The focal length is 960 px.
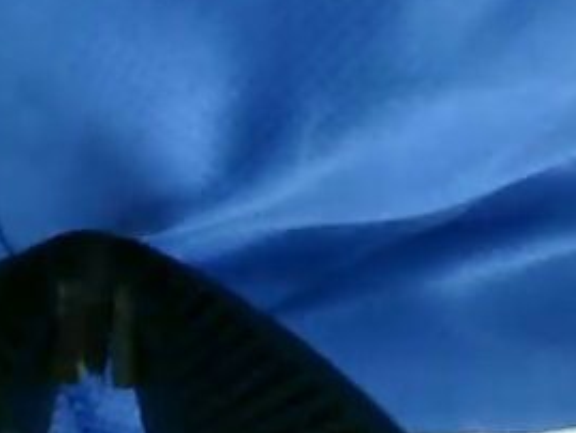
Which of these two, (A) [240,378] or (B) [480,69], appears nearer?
(A) [240,378]

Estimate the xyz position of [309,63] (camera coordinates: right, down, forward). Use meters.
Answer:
(0.003, -0.019, 0.119)

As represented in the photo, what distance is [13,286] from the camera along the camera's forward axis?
0.373 feet

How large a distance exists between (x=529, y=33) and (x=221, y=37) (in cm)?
4.0

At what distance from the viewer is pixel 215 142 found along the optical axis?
122 millimetres

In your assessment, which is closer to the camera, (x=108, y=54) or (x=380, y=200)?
(x=108, y=54)

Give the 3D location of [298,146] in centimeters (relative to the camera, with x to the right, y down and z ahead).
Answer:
(0.1, -0.9, 12.5)

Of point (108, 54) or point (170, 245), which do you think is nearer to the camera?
point (108, 54)

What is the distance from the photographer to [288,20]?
11.6cm

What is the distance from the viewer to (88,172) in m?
0.120

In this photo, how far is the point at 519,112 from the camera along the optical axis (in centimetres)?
13.6

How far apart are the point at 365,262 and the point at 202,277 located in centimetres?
4.2

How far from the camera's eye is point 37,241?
4.89 inches

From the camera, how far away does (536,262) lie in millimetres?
162

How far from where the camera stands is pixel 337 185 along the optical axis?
135mm

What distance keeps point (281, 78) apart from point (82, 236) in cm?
3.3

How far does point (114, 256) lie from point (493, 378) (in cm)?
7.5

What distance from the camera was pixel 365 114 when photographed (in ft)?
0.406

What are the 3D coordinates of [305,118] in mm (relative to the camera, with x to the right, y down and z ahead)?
(2, -12, 123)

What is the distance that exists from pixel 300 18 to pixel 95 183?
33 mm

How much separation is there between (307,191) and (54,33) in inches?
1.70
